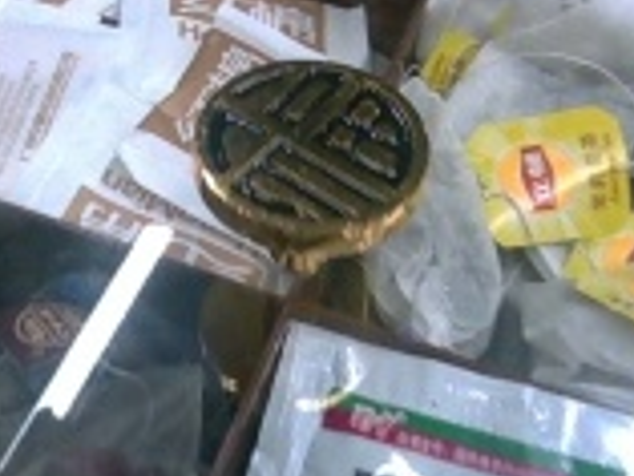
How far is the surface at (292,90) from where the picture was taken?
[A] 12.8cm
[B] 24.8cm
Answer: A
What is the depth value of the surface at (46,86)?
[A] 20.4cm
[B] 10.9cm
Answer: A
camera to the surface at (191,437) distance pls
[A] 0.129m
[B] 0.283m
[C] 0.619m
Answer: A
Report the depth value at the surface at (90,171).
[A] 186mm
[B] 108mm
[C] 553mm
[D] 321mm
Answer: A
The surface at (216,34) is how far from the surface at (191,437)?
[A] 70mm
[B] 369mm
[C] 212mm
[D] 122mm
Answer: D
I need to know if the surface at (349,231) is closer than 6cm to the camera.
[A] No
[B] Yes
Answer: A
